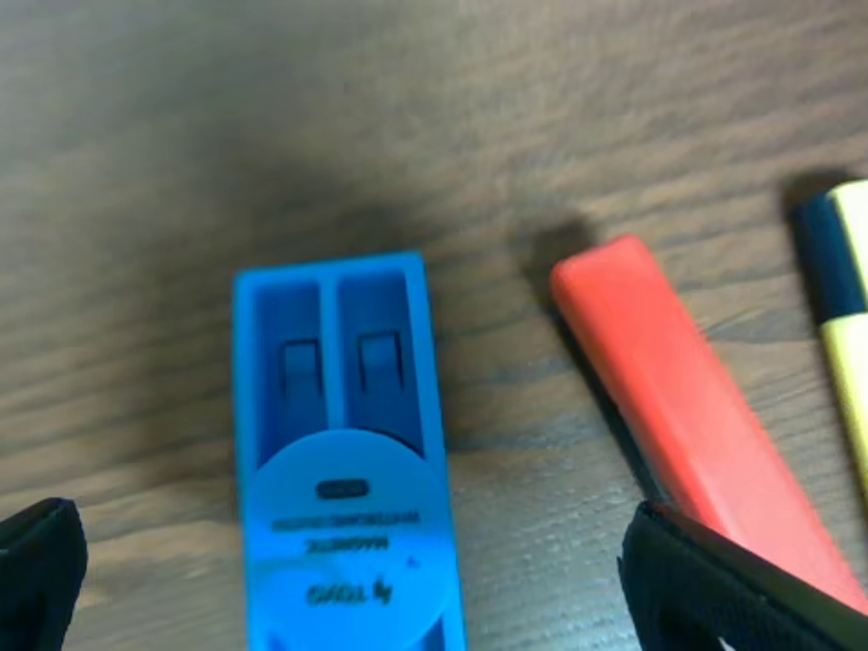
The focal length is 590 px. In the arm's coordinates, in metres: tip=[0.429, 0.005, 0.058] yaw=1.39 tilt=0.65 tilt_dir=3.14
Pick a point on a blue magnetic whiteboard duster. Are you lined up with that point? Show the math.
Blue magnetic whiteboard duster: pixel (349, 543)
Where the gripper would land if lowered vertically: (367, 504)
Error right in the image: about -0.004 m
Error up in the image: about -0.009 m
Image right, in the arm's axes = (cos(yaw), sin(yaw)) = (cos(1.39), sin(1.39)) = (0.180, 0.984)
Image up, in the arm's axes = (-sin(yaw), cos(yaw)) = (-0.984, 0.180)
Move = error right * image right + error up * image up = -0.004 * (0.180, 0.984) + (-0.009) * (-0.984, 0.180) = (0.008, -0.006) m
Goal = tip + move = (0.429, 0.005) + (0.008, -0.006) = (0.437, -0.001) m
Length of the move = sqrt(0.008^2 + (-0.006)^2) = 0.010 m
Lined up (within 0.02 m)? 0.010 < 0.02, so yes
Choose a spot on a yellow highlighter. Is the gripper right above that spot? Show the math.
Yellow highlighter: pixel (859, 225)
Where the gripper would land if lowered vertically: (367, 504)
Error right in the image: about 0.123 m
Error up in the image: about 0.069 m
Image right, in the arm's axes = (cos(yaw), sin(yaw)) = (cos(1.39), sin(1.39)) = (0.180, 0.984)
Image up, in the arm's axes = (-sin(yaw), cos(yaw)) = (-0.984, 0.180)
Move = error right * image right + error up * image up = 0.123 * (0.180, 0.984) + 0.069 * (-0.984, 0.180) = (-0.046, 0.133) m
Goal = tip + move = (0.429, 0.005) + (-0.046, 0.133) = (0.383, 0.138) m
Length of the move = sqrt((-0.046)^2 + 0.133^2) = 0.141 m
Lined up (within 0.02 m)? 0.141 >= 0.02, so no
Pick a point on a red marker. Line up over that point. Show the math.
Red marker: pixel (718, 467)
Where the gripper would land if lowered vertically: (367, 504)
Error right in the image: about 0.075 m
Error up in the image: about 0.011 m
Image right, in the arm's axes = (cos(yaw), sin(yaw)) = (cos(1.39), sin(1.39)) = (0.180, 0.984)
Image up, in the arm's axes = (-sin(yaw), cos(yaw)) = (-0.984, 0.180)
Move = error right * image right + error up * image up = 0.075 * (0.180, 0.984) + 0.011 * (-0.984, 0.180) = (0.003, 0.076) m
Goal = tip + move = (0.429, 0.005) + (0.003, 0.076) = (0.432, 0.081) m
Length of the move = sqrt(0.003^2 + 0.076^2) = 0.076 m
Already lined up (within 0.02 m)? 0.076 >= 0.02, so no
